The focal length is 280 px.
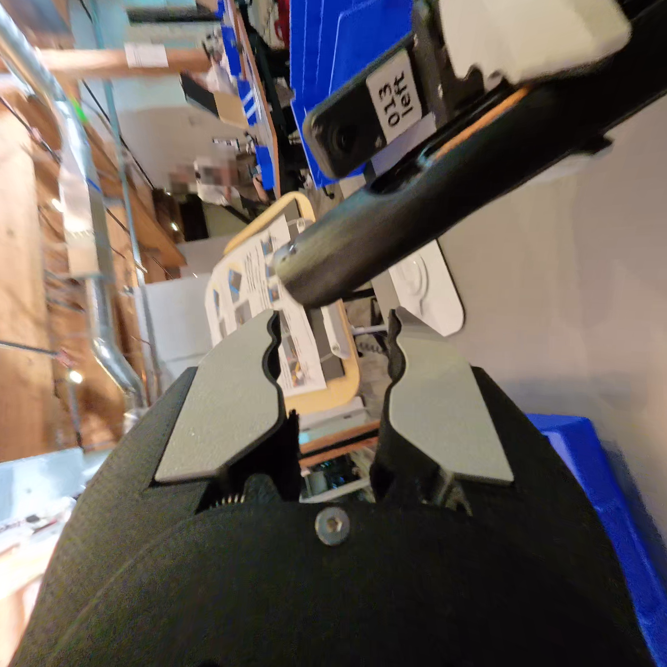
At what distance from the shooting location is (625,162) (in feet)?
0.61

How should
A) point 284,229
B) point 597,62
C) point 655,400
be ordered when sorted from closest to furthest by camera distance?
point 597,62, point 655,400, point 284,229

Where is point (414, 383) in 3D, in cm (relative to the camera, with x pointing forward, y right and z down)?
(8.4, 2.4, 1.5)

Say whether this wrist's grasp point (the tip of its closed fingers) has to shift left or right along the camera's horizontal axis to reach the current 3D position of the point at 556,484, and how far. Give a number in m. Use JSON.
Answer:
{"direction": "right", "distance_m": 0.046}

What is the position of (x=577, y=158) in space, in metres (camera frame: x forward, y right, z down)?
(0.085, 0.074, -0.053)

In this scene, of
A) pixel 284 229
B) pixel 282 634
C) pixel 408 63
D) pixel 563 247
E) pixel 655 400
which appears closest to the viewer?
pixel 282 634

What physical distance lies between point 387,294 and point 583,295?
389 millimetres

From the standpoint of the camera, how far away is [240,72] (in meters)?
2.62

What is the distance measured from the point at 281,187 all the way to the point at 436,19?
2834 millimetres

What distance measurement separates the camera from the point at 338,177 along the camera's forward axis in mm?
200

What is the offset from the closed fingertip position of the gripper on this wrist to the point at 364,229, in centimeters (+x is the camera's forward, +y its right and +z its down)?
(-4.9, 1.0, -2.5)

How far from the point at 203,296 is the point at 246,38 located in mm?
3414

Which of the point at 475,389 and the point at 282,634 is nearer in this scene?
the point at 282,634

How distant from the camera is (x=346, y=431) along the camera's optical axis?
2.72 metres

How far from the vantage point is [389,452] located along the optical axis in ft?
0.24

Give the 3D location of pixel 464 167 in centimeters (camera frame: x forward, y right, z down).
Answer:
(8.4, 3.9, -5.0)

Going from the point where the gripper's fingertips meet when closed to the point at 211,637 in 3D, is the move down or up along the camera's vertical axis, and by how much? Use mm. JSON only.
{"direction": "down", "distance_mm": 51}

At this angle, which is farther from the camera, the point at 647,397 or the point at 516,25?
the point at 647,397

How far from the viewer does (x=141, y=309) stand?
173.91 inches

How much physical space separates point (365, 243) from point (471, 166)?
0.04 meters

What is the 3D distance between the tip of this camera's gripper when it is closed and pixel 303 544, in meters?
0.11

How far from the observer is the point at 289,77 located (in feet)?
8.94

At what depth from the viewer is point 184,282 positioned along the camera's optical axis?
473.0 centimetres

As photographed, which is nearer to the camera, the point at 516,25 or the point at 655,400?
the point at 516,25

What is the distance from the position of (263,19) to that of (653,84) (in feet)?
16.38

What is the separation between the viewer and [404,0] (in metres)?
0.31

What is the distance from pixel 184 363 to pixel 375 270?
4982 millimetres
